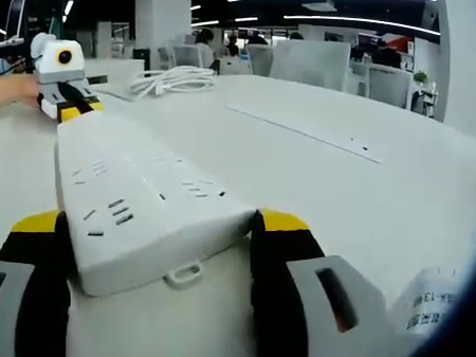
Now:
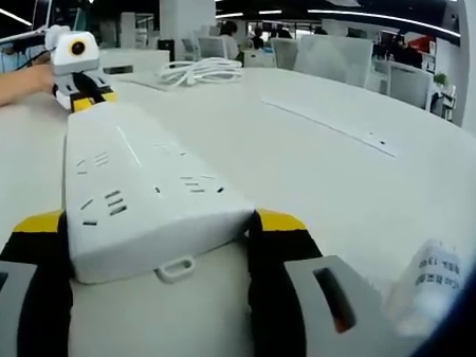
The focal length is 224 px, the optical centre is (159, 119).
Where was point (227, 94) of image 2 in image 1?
[201, 104]
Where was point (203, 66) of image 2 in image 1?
[173, 75]
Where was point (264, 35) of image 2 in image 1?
[240, 42]
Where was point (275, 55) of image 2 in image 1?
[251, 62]
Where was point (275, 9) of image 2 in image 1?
[251, 16]
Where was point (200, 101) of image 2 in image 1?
[172, 112]
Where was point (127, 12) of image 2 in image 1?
[103, 21]
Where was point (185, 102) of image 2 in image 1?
[156, 114]
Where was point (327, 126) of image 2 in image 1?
[307, 134]
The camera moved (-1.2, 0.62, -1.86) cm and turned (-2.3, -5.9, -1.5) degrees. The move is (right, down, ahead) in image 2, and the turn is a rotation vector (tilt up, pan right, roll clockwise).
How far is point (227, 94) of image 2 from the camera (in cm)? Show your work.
In image 1: (201, 104)
Lens distortion: small
With the camera's turn undone = (201, 104) rotated by (2.3, 5.9, 1.5) degrees = (226, 96)
Shift in y = 96 - 94 = 2 px, too small to triangulate
Estimated depth ~ 43.8 cm
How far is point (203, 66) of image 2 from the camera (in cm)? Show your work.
In image 1: (173, 75)
Lens distortion: small
With the camera's turn undone = (173, 75) rotated by (2.3, 5.9, 1.5) degrees = (198, 66)
Shift in x = 198 - 203 = -5 px, too small to triangulate
Estimated depth ~ 54.4 cm
